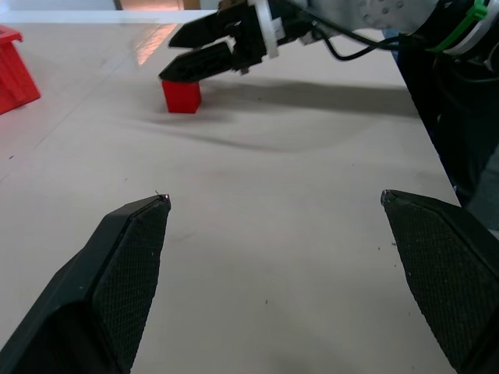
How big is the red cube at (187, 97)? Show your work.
Physical size ≈ 3.7 cm
Edge pixels: (165, 97), (200, 97)
Size in pixels = 200 - 165 = 35 px
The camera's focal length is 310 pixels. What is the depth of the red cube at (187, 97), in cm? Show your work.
Depth = focal length × physical size / size in pixels = 310 × 3.7 / 35 = 32.8 cm
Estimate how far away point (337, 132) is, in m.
0.299
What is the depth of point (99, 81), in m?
0.412
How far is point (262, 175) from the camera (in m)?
0.258
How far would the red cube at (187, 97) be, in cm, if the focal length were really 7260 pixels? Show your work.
Depth = focal length × physical size / size in pixels = 7260 × 3.7 / 35 = 767.5 cm
